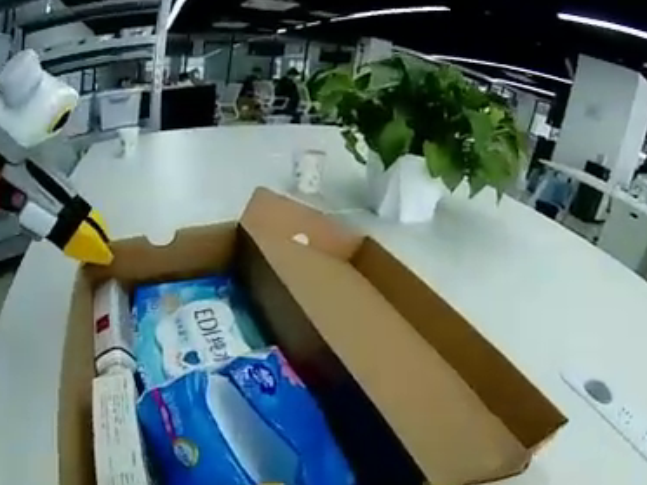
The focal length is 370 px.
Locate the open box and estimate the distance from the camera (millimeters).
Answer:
(470,409), 235 millimeters

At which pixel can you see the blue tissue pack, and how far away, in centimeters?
(244, 435), 16.2 centimeters

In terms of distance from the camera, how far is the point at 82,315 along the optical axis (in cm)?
23.5

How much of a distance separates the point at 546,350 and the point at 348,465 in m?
0.318

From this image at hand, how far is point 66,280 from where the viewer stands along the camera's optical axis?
38.8 centimetres

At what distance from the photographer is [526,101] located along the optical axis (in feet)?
18.031

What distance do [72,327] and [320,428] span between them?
0.179 metres

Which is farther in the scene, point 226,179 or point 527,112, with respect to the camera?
point 527,112

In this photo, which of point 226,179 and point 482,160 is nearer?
point 482,160

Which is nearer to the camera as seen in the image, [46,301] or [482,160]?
[46,301]

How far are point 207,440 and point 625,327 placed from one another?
60.9 cm

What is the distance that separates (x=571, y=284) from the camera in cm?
54.1

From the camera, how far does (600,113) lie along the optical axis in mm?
4049

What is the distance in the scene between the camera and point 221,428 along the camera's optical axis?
164 millimetres

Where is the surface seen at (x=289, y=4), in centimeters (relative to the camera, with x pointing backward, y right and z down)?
(-546.4, -66.3, -422.9)

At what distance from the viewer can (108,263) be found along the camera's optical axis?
28.9 centimetres

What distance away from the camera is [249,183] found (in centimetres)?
77.3

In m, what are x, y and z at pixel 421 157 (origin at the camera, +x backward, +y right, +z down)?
(-0.589, 0.159, -0.146)

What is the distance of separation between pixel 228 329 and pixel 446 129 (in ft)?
1.470
